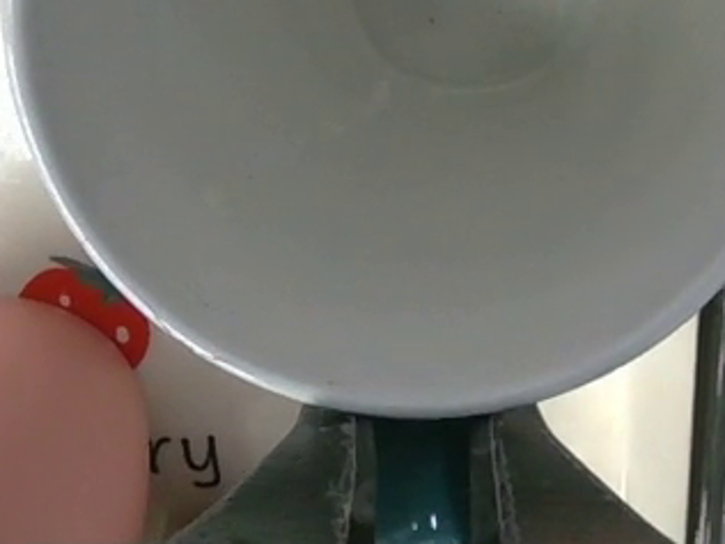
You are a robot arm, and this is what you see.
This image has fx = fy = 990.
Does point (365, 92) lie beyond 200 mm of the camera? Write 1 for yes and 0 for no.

0

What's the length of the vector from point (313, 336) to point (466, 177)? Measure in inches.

approx. 1.4 in

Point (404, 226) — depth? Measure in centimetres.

approx. 12.6 cm

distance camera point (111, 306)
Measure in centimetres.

approx. 24.0 cm

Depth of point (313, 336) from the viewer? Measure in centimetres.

approx. 11.1 cm

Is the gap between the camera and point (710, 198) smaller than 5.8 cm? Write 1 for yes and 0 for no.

0

